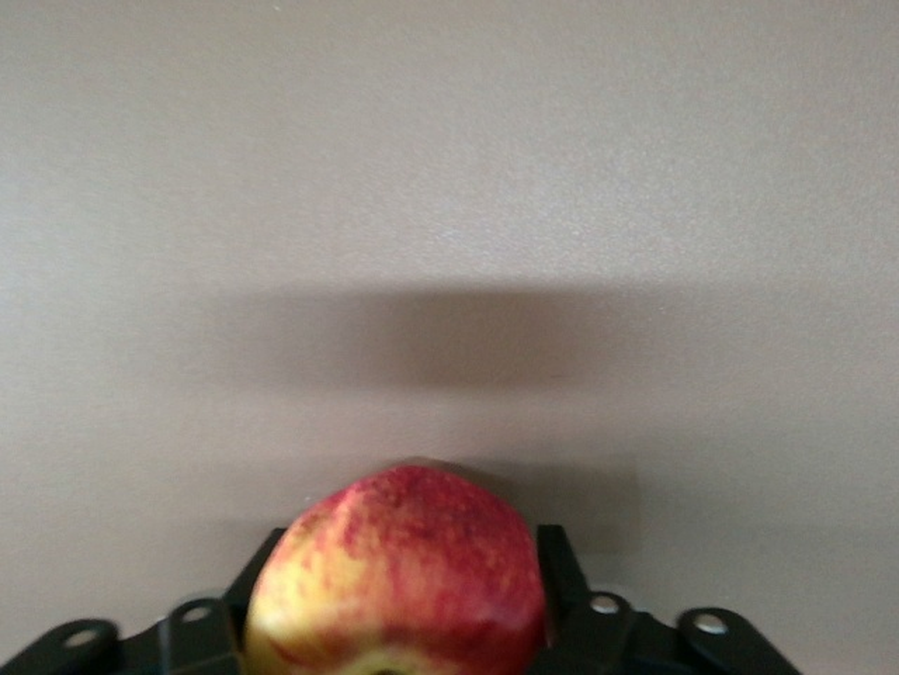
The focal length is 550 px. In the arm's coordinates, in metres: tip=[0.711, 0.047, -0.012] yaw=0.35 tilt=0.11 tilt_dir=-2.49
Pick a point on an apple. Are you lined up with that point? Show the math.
Apple: pixel (402, 578)
Spot straight below the gripper: (419, 549)
Error right in the picture ≈ 0.007 m (measured in the arm's xy plane; from this camera angle, the point appears left of the landing spot)
Error up in the picture ≈ 0.021 m (measured in the arm's xy plane; from this camera angle, the point appears below the landing spot)
Picture right, in the arm's axes = (cos(yaw), sin(yaw)) = (cos(0.35), sin(0.35)) = (0.939, 0.343)
Picture up, in the arm's axes = (-sin(yaw), cos(yaw)) = (-0.343, 0.939)
Move = error right × picture right + error up × picture up = 0.007 × (0.939, 0.343) + 0.021 × (-0.343, 0.939) = (-0.001, 0.022) m
Goal = tip + move = (0.711, 0.047) + (-0.001, 0.022) = (0.710, 0.069) m
Distance to move = √((-0.001)² + 0.022²) = 0.022 m
Lined up (within 0.02 m)? 0.022 ≥ 0.02, so no
